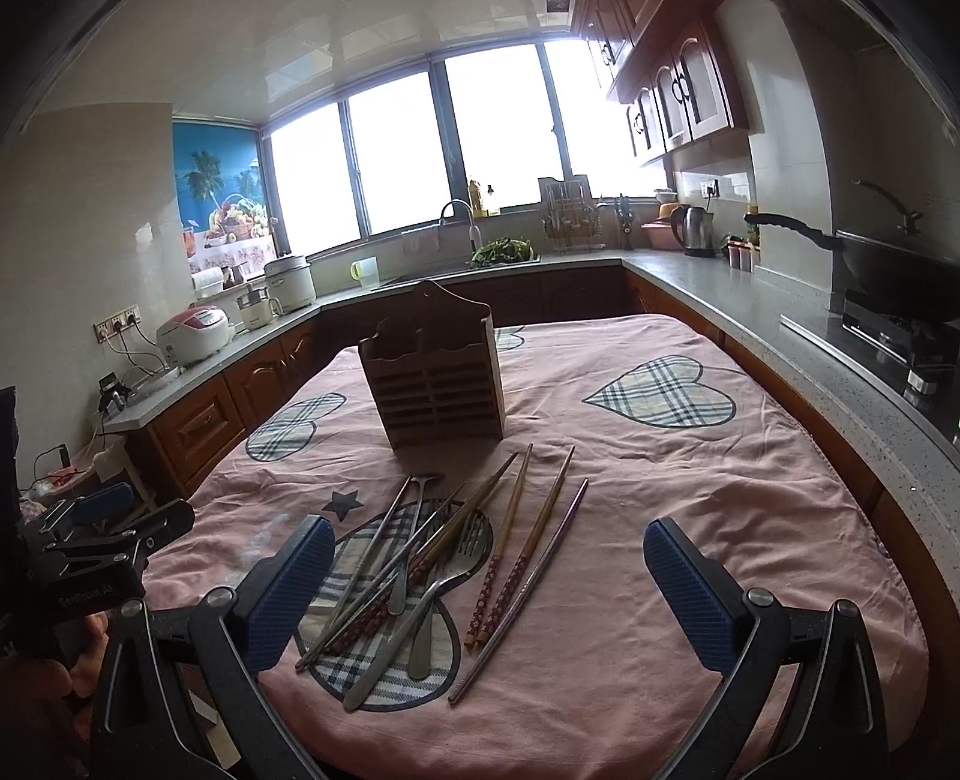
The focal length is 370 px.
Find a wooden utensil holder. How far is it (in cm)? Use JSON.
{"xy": [431, 366], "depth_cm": 39.7}
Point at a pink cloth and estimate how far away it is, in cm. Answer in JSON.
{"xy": [594, 683], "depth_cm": 16.8}
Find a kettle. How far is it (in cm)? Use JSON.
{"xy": [698, 220], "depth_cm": 123.5}
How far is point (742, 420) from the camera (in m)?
0.354
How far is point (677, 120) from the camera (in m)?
0.927
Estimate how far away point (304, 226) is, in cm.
218.3
